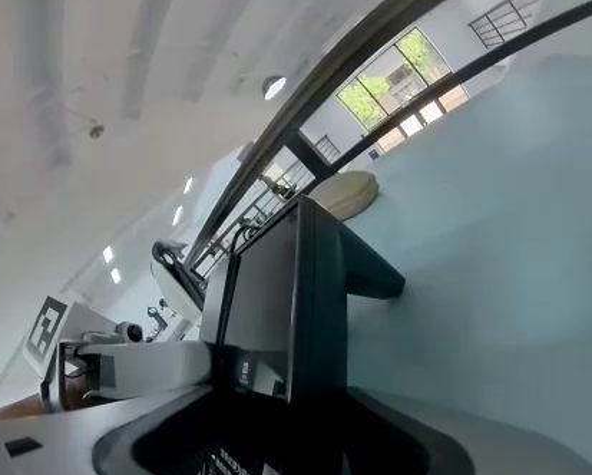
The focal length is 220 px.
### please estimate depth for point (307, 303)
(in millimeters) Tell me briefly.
The range from the camera to point (307, 303) is 94mm.

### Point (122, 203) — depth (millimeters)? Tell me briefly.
The depth at point (122, 203) is 2821mm.

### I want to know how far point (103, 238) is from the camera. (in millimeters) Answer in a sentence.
Relative to the camera, point (103, 238) sits at a depth of 2485mm.

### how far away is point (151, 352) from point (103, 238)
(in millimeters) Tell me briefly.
The real-world distance between point (103, 238) and point (151, 352) is approximately 3582mm.

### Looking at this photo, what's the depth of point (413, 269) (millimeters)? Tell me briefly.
From the viewpoint of this photo, point (413, 269) is 169mm away.

